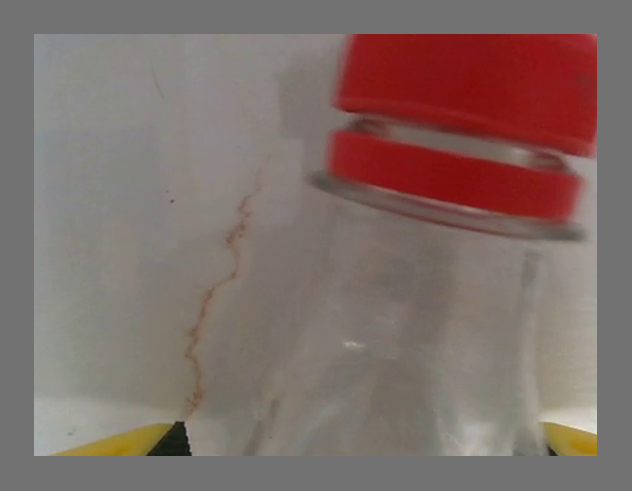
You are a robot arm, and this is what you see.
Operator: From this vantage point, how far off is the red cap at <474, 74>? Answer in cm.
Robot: The z-distance from the camera to the red cap at <474, 74> is 6.4 centimetres.
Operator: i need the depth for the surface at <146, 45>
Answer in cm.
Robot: The surface at <146, 45> sits 8.5 centimetres from the camera.
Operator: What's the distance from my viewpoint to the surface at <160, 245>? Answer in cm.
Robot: The surface at <160, 245> appears at a camera distance of 9.3 centimetres.
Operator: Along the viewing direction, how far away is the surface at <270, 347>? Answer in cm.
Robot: Along the camera's viewing axis, the surface at <270, 347> is 9.6 centimetres out.
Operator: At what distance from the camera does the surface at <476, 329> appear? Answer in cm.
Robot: The estimated depth of the surface at <476, 329> from the camera is 8.4 centimetres.
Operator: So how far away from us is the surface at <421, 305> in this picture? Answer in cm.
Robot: Relative to the camera, the surface at <421, 305> sits at a depth of 8.3 centimetres.
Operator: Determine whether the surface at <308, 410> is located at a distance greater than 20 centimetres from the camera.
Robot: No
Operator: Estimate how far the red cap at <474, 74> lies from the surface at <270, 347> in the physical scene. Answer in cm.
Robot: From the surface at <270, 347> to the red cap at <474, 74> it is 5.9 centimetres.
